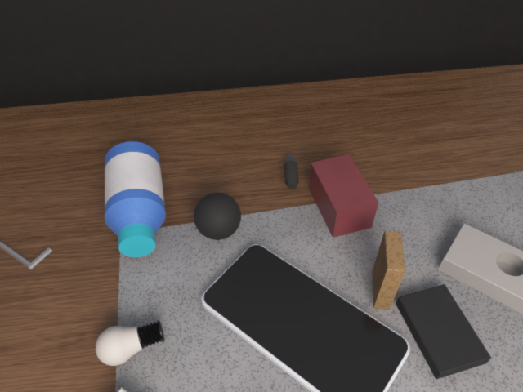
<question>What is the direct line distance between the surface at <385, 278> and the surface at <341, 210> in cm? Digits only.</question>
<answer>7.8</answer>
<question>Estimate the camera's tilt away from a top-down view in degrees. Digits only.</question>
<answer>41</answer>
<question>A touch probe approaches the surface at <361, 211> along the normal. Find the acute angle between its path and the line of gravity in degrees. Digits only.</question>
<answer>89</answer>
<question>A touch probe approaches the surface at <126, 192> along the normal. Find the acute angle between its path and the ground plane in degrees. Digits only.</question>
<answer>86</answer>
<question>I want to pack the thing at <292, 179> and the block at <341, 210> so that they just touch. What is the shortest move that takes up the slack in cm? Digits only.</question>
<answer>1.1</answer>
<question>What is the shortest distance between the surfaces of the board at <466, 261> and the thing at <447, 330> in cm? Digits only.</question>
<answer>1.9</answer>
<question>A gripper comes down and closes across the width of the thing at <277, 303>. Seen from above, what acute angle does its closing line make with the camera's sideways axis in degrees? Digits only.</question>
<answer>50</answer>
